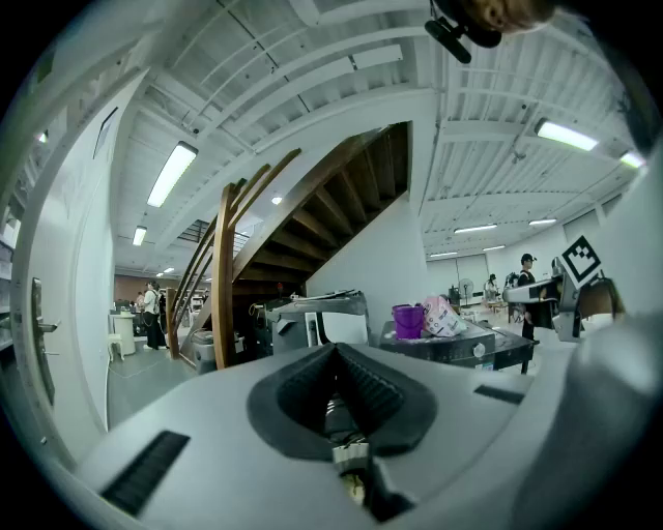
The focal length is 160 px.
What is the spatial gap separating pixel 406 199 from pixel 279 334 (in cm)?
235.6

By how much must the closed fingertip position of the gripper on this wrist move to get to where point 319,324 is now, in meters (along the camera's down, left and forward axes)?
(0.302, 0.081, 0.834)

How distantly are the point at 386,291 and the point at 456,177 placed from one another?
2032 millimetres

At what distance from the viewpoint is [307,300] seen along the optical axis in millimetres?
1102

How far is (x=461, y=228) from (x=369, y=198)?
2949 mm

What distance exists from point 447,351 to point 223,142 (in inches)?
94.34

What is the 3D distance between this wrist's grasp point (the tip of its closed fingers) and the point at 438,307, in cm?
83.9

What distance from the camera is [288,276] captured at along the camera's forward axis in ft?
7.24

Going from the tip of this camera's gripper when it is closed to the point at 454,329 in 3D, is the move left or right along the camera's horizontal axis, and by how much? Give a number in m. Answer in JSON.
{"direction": "right", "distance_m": 0.606}

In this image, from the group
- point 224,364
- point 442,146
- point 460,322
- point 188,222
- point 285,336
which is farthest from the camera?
point 188,222

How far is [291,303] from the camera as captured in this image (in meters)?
1.10

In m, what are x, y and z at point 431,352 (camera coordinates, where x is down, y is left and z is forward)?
(0.395, -0.468, 0.603)

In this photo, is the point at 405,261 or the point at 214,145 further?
the point at 405,261

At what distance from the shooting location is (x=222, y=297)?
1263mm

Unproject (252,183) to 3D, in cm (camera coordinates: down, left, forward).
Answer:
(-84.5, 78.8, 135.3)

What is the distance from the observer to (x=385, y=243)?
6.987 ft

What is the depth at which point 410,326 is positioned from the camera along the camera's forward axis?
0.72m

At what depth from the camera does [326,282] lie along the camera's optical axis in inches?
93.96

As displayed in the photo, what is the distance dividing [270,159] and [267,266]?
3.837ft

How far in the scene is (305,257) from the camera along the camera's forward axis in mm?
2151

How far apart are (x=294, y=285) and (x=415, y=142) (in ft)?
7.90

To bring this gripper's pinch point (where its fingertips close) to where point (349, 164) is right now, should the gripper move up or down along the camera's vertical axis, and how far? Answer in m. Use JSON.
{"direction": "up", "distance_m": 0.992}

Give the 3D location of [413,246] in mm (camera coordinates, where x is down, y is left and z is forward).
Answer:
(-294, -1149, 2013)

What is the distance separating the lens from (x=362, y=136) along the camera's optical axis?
3.366 ft

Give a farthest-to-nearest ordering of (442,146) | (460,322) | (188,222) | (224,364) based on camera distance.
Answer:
1. (188,222)
2. (442,146)
3. (224,364)
4. (460,322)

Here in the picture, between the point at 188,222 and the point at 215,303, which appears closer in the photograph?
the point at 215,303
